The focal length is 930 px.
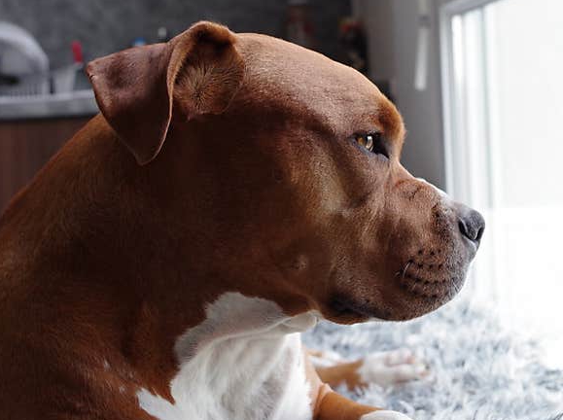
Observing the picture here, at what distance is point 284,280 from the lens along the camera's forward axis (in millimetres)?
1021

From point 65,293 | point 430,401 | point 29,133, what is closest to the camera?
point 65,293

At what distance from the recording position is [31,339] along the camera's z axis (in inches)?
39.5

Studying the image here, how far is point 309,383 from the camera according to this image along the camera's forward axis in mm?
1249

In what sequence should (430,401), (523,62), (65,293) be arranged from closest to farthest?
(65,293), (430,401), (523,62)

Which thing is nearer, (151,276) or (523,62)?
(151,276)

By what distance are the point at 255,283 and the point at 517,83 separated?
1439 millimetres

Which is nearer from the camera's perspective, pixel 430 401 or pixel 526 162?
pixel 430 401

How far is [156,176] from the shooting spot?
1018 millimetres

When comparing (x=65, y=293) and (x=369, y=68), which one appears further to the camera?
(x=369, y=68)

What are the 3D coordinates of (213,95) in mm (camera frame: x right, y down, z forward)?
(-74, -124, 1013)

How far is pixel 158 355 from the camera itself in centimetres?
103

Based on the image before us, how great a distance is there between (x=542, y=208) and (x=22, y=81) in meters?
1.92

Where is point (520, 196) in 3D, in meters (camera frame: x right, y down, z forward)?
(0.58, -0.03, 2.26)

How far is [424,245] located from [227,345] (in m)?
0.26

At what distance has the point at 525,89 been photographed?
7.38ft

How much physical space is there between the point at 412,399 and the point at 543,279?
98 cm

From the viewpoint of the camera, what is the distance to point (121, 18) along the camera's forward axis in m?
3.80

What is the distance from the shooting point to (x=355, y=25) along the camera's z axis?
347 centimetres

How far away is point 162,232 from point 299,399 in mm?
327

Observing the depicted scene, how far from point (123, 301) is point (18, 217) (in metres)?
0.19

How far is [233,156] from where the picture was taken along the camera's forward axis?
0.99 m

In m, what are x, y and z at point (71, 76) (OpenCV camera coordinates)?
(-0.75, -0.48, 3.37)
